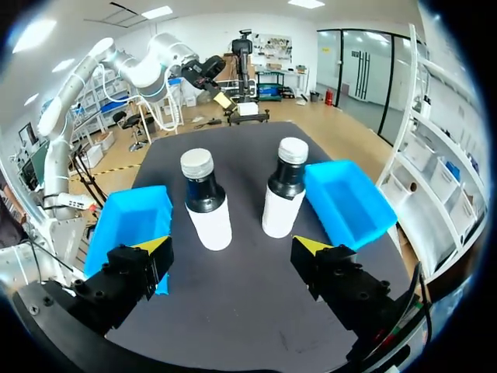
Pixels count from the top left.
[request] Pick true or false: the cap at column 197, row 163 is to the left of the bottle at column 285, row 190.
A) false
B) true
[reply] B
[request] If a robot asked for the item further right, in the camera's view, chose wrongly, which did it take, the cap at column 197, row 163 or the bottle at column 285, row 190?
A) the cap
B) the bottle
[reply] A
